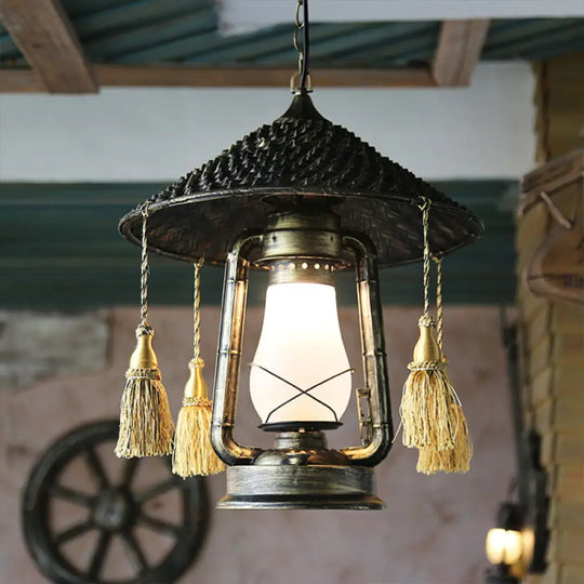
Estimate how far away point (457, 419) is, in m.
2.018
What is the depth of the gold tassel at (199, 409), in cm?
208.4
